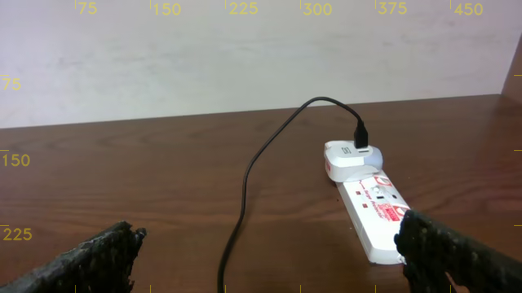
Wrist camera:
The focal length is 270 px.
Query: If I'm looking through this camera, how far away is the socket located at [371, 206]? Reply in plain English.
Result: The socket located at [371, 206] sits about 305 millimetres away.
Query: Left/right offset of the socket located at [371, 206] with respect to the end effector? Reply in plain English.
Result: Should be 129 millimetres to the right.
